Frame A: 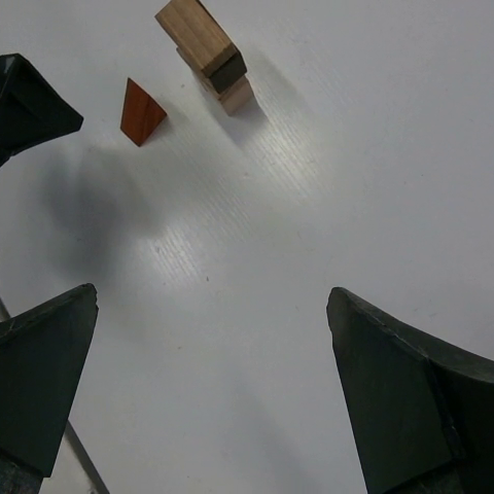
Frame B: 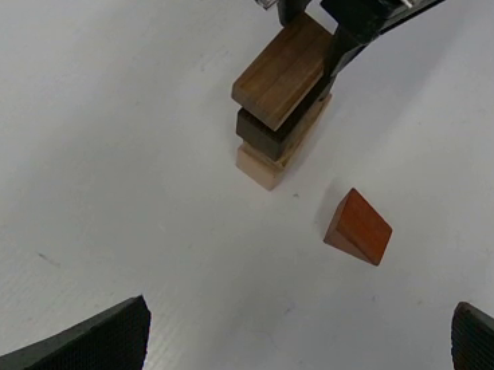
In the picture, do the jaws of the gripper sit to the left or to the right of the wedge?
Left
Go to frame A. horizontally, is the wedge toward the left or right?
Left
